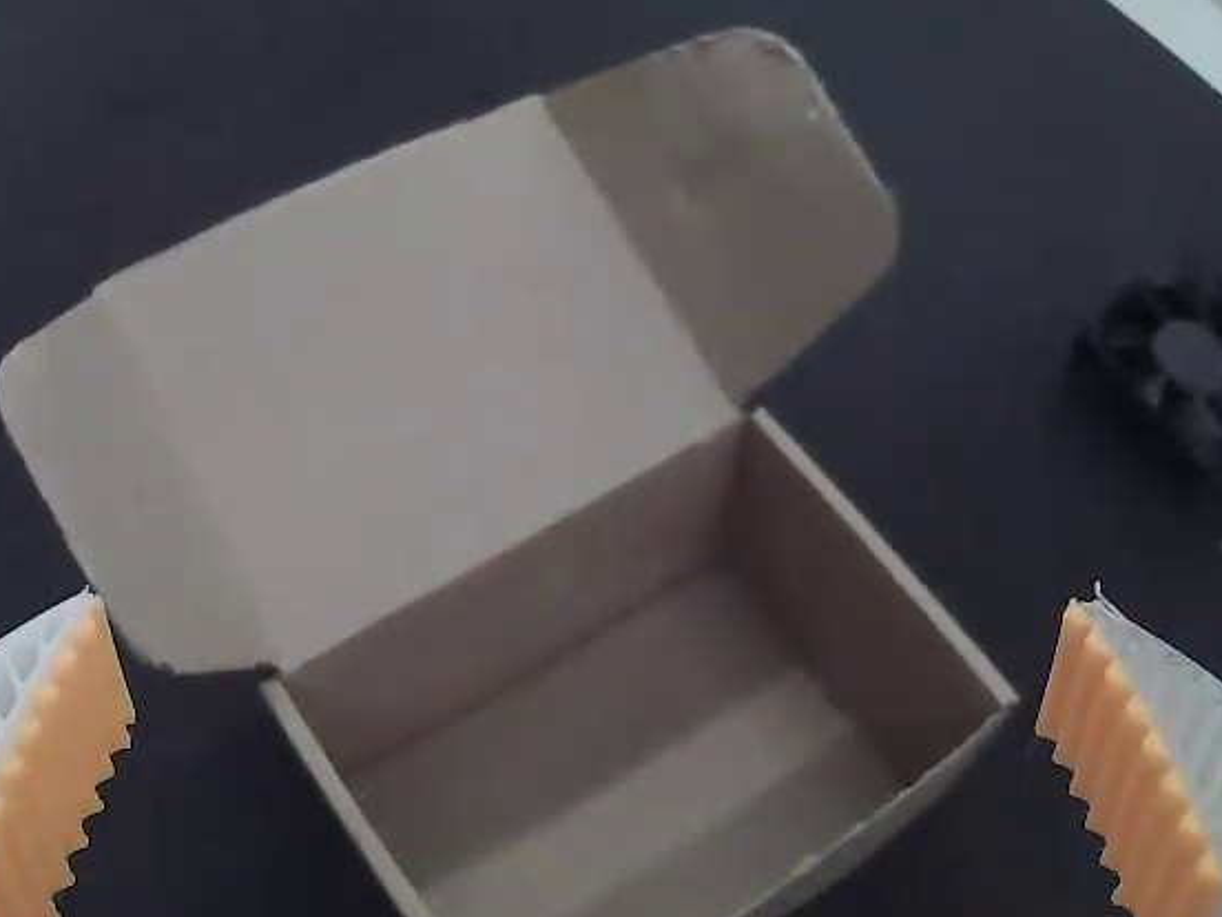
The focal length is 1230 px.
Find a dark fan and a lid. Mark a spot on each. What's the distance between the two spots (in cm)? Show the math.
Dark fan: pixel (1169, 342), depth ≈ 48.3 cm
Lid: pixel (304, 417), depth ≈ 34.6 cm
Gap in the image plane ≈ 34.0 cm
Depth gap = 48.3 - 34.6 = 13.7 cm
Straight-line distance = √(gap in the image plane² + depth gap²) = √(34.0² + 13.7²) = 36.7 cm
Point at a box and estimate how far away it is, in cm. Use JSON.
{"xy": [408, 446], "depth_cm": 35.2}
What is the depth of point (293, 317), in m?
0.353
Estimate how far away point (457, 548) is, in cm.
34.7
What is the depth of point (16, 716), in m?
0.111
